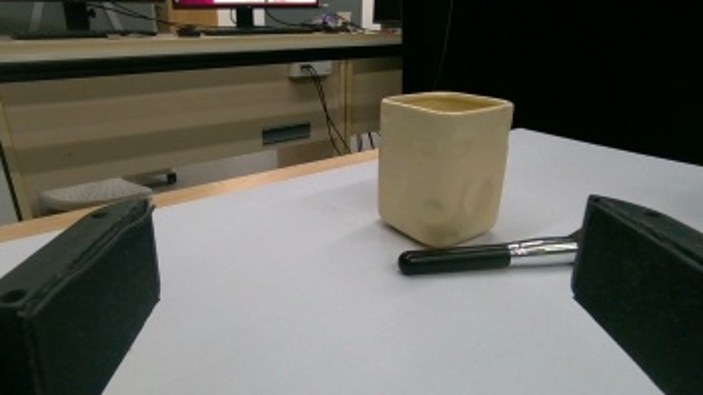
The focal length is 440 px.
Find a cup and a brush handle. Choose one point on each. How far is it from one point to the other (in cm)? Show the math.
Cup: pixel (441, 169), depth ≈ 31.2 cm
Brush handle: pixel (457, 259), depth ≈ 30.6 cm
Offset across the image ≈ 6.4 cm
Depth offset = 31.2 − 30.6 = 0.6 cm
Total distance = √(offset across the image² + depth offset²) = √(6.4² + 0.6²) = 6.4 cm
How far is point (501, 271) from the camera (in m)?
0.311
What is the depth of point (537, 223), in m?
0.385
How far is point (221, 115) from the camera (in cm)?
153.4
